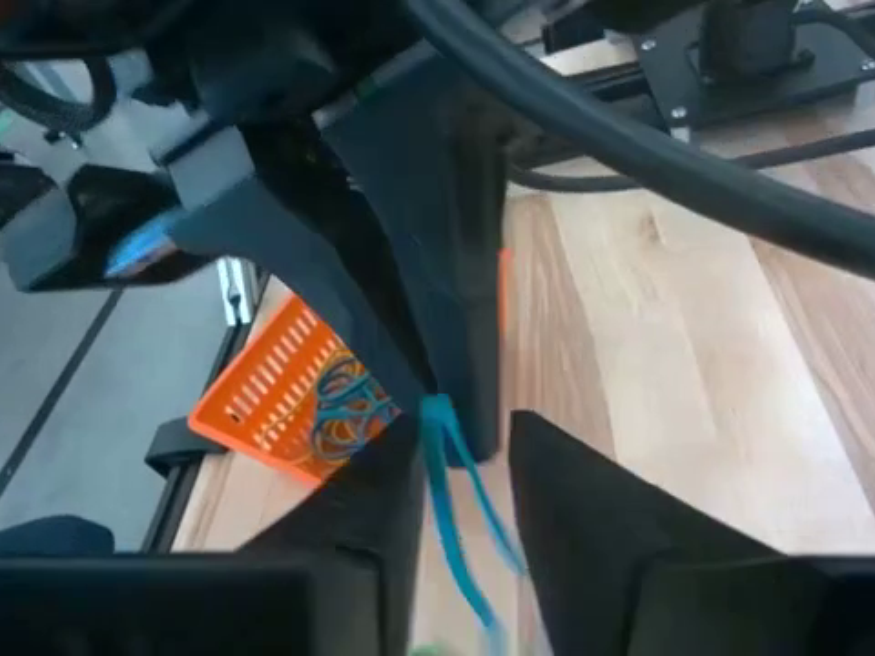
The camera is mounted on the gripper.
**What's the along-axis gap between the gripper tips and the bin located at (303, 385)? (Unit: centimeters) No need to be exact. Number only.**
21

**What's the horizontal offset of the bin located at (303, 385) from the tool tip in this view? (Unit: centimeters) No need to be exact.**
left by 7

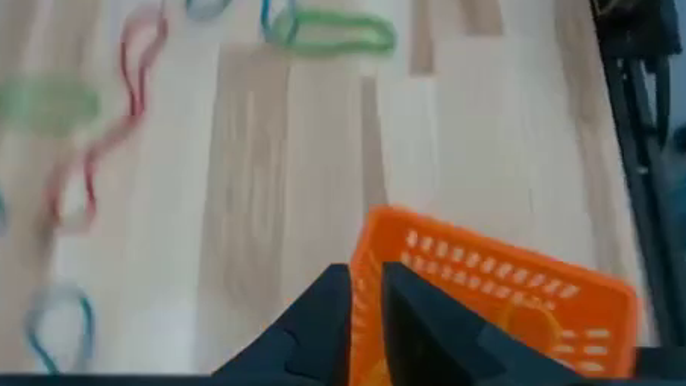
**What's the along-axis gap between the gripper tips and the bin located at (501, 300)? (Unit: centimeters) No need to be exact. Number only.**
11

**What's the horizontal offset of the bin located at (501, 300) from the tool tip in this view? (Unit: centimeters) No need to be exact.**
right by 8

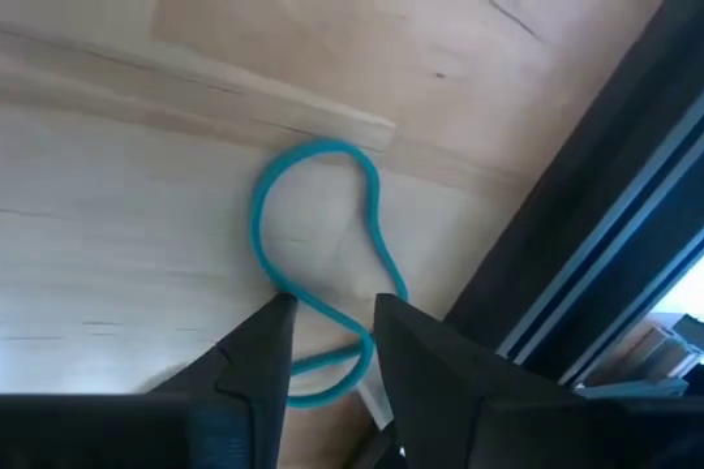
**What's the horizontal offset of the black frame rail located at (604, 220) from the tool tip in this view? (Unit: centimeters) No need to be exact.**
right by 7

